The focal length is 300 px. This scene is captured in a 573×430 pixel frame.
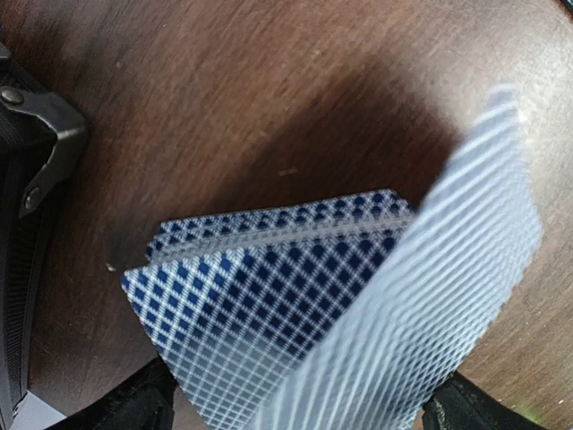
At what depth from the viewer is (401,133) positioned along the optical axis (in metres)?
0.061

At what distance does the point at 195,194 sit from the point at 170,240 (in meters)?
0.012

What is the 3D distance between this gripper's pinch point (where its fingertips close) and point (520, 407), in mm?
135

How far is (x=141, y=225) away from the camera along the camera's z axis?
7.1cm

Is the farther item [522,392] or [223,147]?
[522,392]

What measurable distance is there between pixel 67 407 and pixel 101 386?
58 millimetres

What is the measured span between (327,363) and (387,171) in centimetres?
4.4

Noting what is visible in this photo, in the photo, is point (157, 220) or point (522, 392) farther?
point (522, 392)

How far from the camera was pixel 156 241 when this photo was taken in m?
0.068

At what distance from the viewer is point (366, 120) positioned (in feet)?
0.198

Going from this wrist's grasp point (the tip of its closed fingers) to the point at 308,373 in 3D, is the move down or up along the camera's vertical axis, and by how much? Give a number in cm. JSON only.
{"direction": "up", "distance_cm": 2.0}

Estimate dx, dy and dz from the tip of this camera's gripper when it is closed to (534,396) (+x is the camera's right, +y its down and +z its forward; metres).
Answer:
(0.129, 0.041, 0.017)

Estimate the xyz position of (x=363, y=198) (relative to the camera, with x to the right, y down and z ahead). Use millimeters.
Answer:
(15, -6, 66)

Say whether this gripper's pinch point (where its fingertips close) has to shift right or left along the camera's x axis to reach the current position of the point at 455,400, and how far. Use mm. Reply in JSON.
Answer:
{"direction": "right", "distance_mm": 45}

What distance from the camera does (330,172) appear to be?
0.214 feet

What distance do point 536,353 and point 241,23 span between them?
157mm

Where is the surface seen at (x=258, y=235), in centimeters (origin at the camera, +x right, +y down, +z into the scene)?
(-0.7, 0.2, 6.1)

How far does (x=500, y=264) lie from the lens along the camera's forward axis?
0.222ft

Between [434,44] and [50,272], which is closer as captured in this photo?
[434,44]

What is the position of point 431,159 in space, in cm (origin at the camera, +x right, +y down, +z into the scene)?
(3.1, -1.5, 6.3)

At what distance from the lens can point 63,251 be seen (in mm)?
75

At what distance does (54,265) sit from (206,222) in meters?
0.061

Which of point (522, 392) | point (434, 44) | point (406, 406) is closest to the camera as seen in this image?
point (434, 44)

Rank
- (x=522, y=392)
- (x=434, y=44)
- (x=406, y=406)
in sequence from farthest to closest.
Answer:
(x=522, y=392), (x=406, y=406), (x=434, y=44)

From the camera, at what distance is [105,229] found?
7.2 cm

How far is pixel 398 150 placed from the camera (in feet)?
0.206

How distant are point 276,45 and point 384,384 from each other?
82 mm
